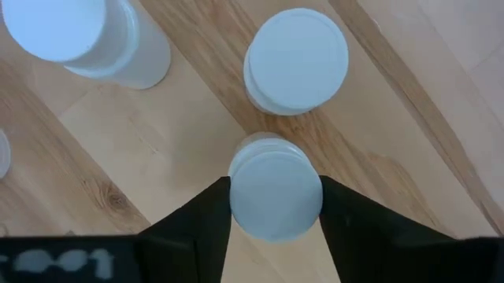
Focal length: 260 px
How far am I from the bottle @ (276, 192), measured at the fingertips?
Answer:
1.6 cm.
